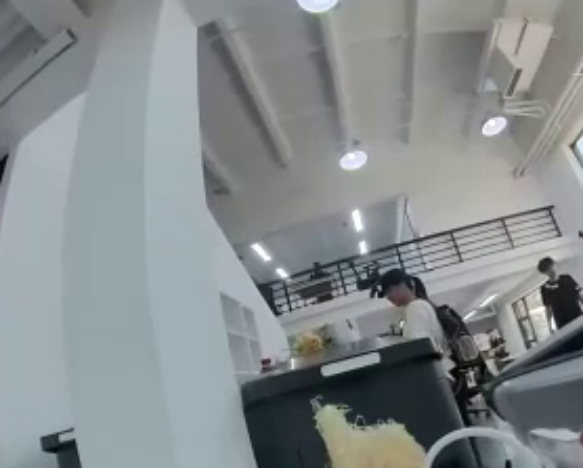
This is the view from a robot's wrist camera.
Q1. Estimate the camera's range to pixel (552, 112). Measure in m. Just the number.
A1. 4.465

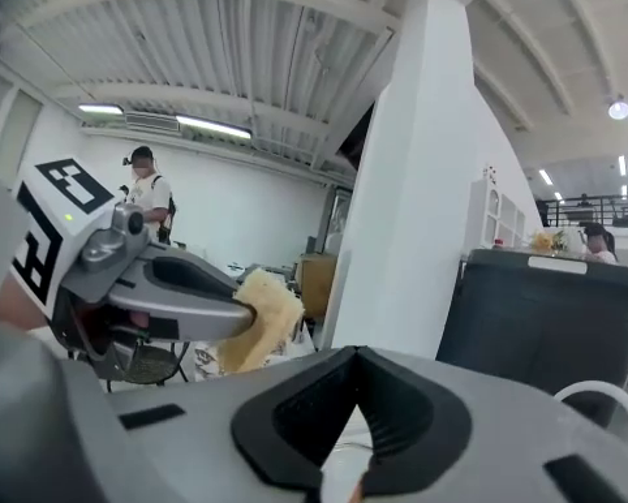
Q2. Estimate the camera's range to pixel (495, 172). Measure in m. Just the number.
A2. 1.559

